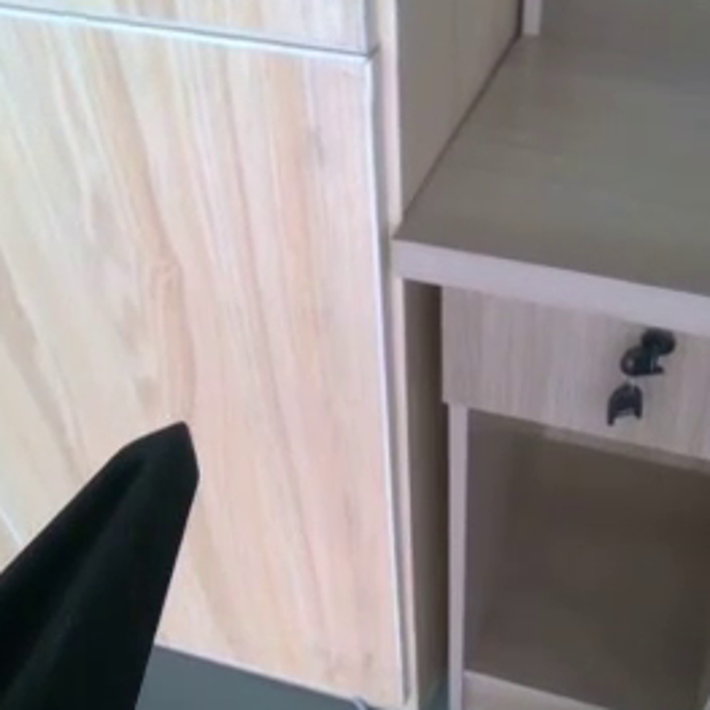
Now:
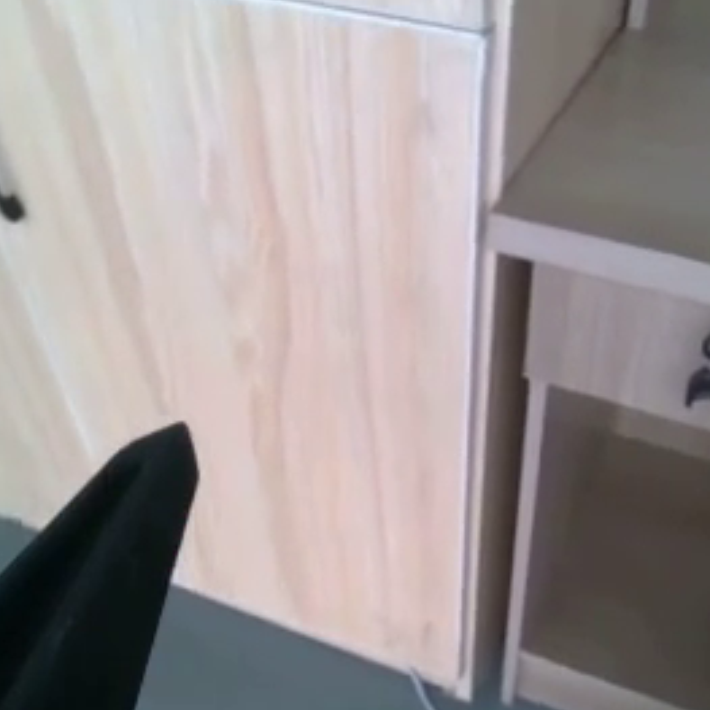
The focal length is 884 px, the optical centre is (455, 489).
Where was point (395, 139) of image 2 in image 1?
[286, 168]
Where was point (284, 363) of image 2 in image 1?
[193, 402]
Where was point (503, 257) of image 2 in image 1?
[410, 283]
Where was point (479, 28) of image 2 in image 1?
[363, 50]
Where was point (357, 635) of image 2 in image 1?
[297, 669]
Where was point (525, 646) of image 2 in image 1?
[468, 666]
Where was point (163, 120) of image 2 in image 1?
[37, 158]
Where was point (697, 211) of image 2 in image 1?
[606, 225]
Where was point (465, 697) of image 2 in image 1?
out of view
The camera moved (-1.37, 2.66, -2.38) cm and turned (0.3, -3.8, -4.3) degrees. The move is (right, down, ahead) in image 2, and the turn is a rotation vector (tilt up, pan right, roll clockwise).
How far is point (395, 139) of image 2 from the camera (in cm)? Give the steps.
Same point in image 1: (286, 168)
Lens distortion: small
With the camera's turn undone = (286, 168) rotated by (-0.3, 3.8, 4.3) degrees = (370, 167)
Disparity in y = 167 − 139 = 28 px
Pixels from centre = 167 − 489 = -322 px
Depth = (focal length × move down − pixels from centre × move ahead) / disparity = (884 × 2.66 − (-322) × (-2.38)) / 28 = (2351.44 − 766.36) / 28 = 1585.08 / 28 = 56.6 cm
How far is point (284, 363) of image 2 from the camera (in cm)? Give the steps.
Same point in image 1: (193, 402)
Lens distortion: small
With the camera's turn undone = (193, 402) rotated by (-0.3, 3.8, 4.3) degrees = (263, 391)
Disparity in y = 391 − 363 = 28 px
Pixels from centre = 391 − 489 = -98 px
Depth = (focal length × move down − pixels from centre × move ahead) / disparity = (884 × 2.66 − (-98) × (-2.38)) / 28 = (2351.44 − 233.24) / 28 = 2118.2 / 28 = 75.6 cm
